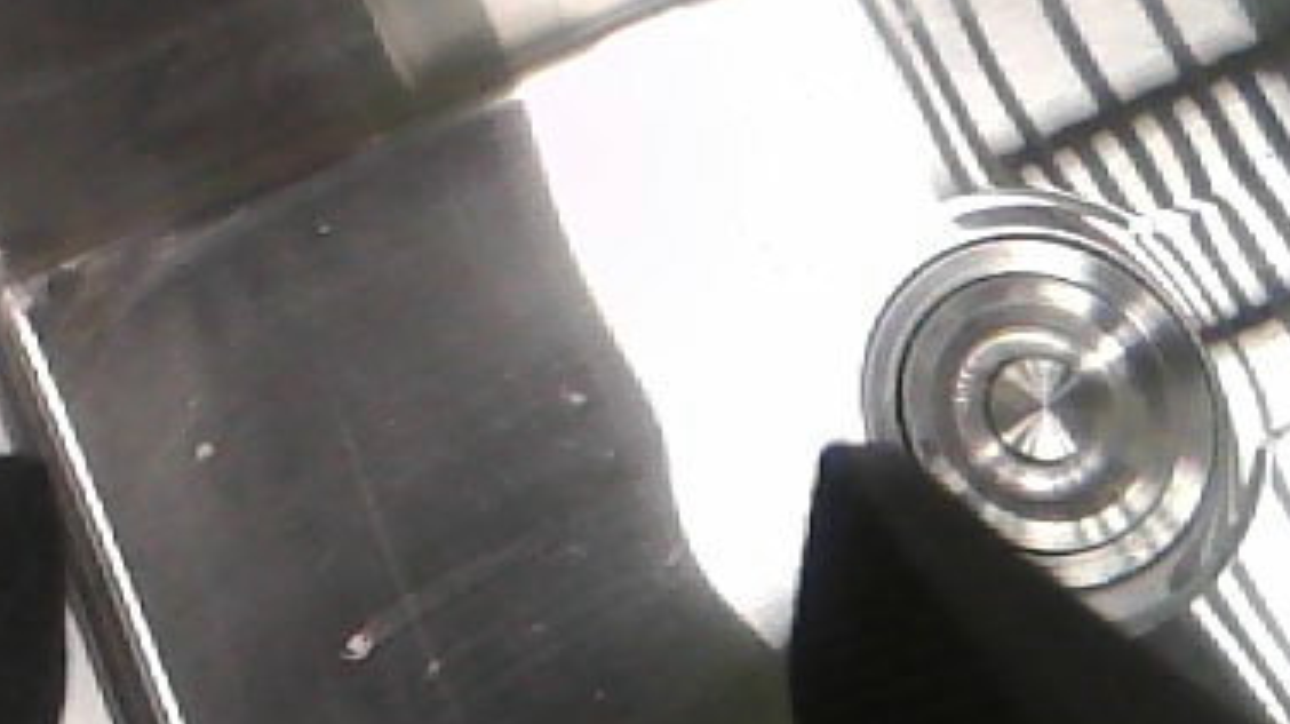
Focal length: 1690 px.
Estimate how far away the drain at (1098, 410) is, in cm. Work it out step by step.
True span ≈ 11.9 cm
Edges: (920, 268), (1234, 519)
Span in the image = √((1234 − 920)² + (519 − 268)²) = 402 px
Depth = focal length × true span ÷ span in the image = 1690 × 11.9 ÷ 402 = 50.0 cm
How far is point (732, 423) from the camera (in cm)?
52.2
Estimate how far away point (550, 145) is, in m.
0.539
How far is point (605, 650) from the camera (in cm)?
50.0
